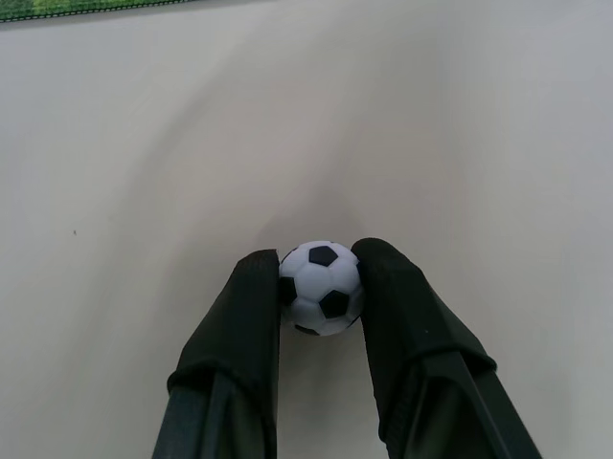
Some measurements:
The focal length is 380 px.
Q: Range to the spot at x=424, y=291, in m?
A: Estimated at 0.070 m.
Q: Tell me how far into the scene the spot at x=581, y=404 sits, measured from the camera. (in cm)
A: That's 8.9 cm.
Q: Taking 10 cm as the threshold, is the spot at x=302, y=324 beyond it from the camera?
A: no
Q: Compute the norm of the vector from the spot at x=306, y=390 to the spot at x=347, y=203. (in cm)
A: I'd say 5.4 cm.
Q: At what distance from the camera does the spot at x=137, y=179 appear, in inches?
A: About 4.5 in.
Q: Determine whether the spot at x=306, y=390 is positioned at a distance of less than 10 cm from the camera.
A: yes
